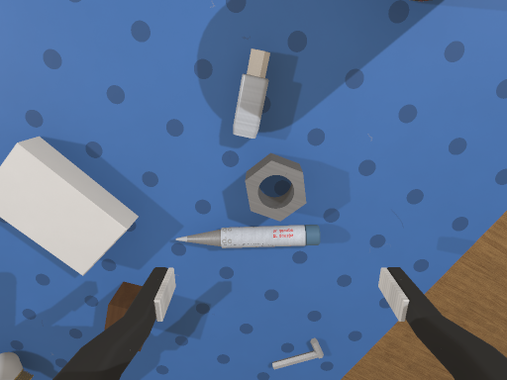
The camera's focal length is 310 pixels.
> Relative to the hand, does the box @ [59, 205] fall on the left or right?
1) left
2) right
1
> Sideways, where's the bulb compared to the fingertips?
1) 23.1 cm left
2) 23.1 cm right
1
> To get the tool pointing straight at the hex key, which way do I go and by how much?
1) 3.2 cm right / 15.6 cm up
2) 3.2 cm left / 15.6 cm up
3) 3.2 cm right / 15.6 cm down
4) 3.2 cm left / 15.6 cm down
3
